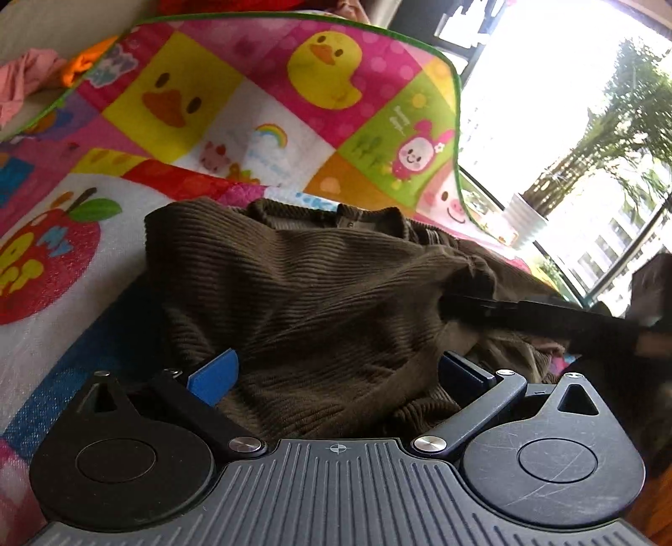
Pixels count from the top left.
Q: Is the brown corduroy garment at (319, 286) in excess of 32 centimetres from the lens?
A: No.
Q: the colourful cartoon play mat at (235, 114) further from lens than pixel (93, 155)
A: Yes.
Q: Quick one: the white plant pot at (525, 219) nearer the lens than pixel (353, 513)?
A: No.
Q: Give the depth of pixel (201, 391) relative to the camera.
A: 96 millimetres.
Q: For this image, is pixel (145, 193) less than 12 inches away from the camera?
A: Yes.
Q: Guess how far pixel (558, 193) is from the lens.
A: 1450 millimetres.
